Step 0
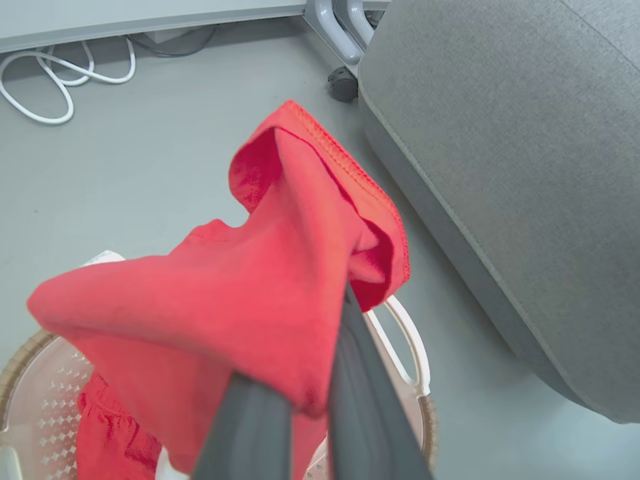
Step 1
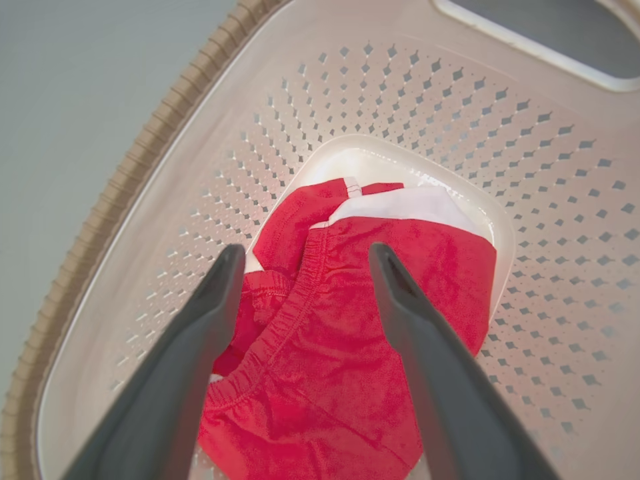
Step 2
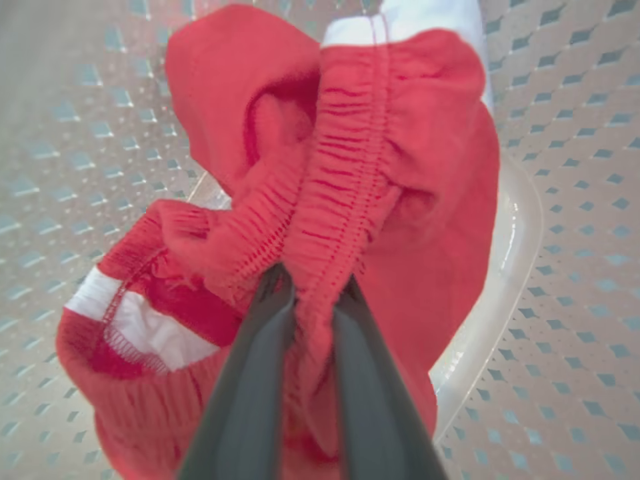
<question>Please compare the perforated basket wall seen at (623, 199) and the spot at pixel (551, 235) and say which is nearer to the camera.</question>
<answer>perforated basket wall seen at (623, 199)</answer>
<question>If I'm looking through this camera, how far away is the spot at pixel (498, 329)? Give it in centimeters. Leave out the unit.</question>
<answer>16.9</answer>
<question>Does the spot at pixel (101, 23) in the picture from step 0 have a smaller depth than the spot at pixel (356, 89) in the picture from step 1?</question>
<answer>No</answer>
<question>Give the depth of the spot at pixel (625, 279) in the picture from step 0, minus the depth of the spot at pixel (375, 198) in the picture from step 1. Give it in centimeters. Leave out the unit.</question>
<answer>4.6</answer>
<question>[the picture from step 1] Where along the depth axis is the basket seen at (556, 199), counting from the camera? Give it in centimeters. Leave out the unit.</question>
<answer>19.5</answer>
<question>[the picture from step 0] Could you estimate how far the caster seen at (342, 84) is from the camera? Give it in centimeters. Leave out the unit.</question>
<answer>61.5</answer>
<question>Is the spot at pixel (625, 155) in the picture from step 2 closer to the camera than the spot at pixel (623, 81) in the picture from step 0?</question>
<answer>Yes</answer>
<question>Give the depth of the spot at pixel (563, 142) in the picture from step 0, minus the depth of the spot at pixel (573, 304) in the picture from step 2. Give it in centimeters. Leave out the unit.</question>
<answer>14.8</answer>
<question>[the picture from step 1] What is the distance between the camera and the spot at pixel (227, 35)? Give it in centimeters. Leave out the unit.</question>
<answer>14.1</answer>
